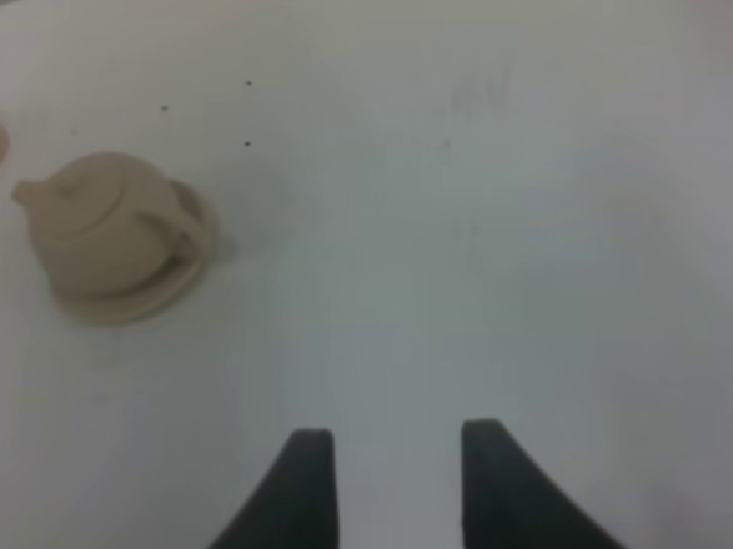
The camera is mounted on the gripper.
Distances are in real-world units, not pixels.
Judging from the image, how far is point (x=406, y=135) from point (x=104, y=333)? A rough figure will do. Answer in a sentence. The estimated distance from point (x=104, y=333) to point (x=406, y=135) is 23 centimetres.
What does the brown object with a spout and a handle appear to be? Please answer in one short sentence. It appears to be a teapot.
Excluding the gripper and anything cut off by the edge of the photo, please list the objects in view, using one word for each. Teapot
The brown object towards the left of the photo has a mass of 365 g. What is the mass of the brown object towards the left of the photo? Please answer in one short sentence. Its mass is 365 g.
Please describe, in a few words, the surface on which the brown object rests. A pale surface with dark specks
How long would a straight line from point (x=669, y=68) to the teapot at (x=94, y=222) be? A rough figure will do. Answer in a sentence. The segment joining point (x=669, y=68) and the teapot at (x=94, y=222) has a length of 35 centimetres.
